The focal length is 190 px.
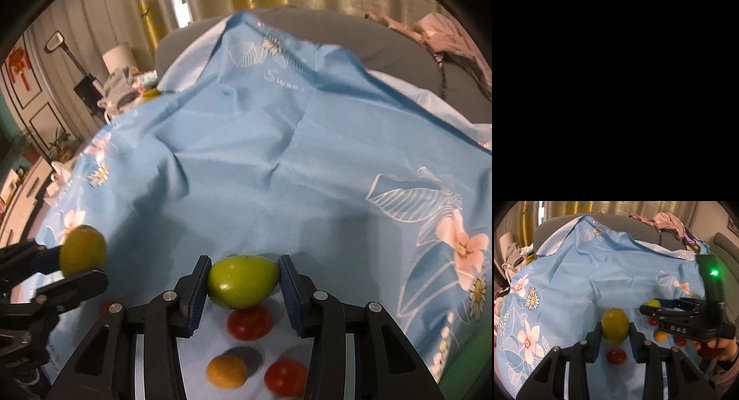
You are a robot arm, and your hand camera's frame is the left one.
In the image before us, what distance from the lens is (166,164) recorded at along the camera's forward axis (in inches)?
6.89

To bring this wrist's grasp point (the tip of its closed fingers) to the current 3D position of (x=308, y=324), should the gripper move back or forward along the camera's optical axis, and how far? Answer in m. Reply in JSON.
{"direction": "back", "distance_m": 0.067}

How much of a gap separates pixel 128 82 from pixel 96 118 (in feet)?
4.22

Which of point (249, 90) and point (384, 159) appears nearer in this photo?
point (384, 159)

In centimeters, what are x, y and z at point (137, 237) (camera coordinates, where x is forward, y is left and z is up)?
(15.2, 9.9, -2.4)

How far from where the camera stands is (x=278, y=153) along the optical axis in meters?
0.16

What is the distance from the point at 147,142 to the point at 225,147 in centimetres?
12.3

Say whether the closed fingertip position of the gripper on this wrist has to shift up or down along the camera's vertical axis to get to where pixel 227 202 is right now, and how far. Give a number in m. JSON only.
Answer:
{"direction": "up", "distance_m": 0.044}

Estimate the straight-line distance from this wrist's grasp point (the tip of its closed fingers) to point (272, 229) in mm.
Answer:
39

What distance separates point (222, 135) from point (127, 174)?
120 millimetres

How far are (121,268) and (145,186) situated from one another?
0.260ft

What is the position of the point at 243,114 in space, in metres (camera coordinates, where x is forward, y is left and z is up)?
(0.207, 0.001, 0.117)

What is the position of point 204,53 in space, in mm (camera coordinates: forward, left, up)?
(317, 95, 365)

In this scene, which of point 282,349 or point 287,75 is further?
point 287,75

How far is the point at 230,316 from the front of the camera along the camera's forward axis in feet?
0.35

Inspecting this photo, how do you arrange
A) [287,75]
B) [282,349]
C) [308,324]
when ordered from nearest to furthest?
[308,324]
[282,349]
[287,75]

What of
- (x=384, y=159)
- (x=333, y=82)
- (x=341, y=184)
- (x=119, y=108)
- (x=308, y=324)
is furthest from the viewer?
(x=119, y=108)

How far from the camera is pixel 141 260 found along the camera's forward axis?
0.15m

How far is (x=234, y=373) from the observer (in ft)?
0.27

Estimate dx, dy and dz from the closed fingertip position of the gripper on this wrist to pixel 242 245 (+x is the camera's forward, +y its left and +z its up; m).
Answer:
(0.021, 0.003, 0.009)

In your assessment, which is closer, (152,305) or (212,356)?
(152,305)

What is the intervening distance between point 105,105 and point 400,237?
2.538 feet

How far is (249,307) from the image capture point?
0.10m

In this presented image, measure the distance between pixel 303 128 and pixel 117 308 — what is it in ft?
0.80

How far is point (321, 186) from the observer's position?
144 mm

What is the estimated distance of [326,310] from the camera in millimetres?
64

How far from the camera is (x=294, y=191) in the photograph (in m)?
0.15
